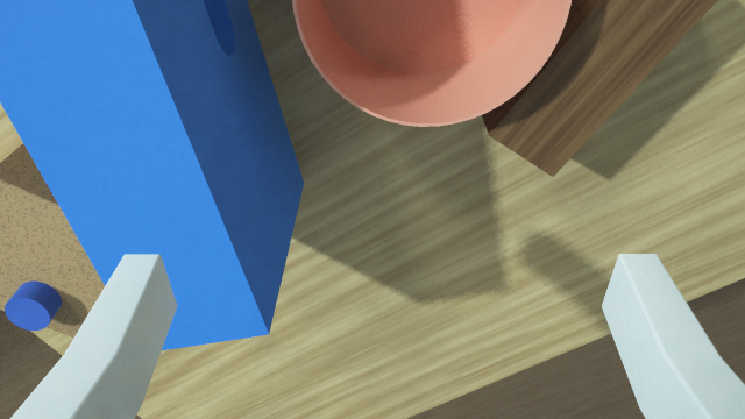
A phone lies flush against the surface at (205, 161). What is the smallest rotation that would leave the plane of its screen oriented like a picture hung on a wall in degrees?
roughly 1°
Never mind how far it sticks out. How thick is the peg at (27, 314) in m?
roughly 0.017 metres
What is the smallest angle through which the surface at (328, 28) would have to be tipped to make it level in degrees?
roughly 86°
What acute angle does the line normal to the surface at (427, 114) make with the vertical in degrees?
roughly 90°
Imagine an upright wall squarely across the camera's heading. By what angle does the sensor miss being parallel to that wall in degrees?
roughly 58°
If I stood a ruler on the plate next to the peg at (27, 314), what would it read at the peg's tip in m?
roughly 0.010 metres
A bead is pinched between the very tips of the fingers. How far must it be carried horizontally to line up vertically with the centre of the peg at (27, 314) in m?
roughly 0.158 metres
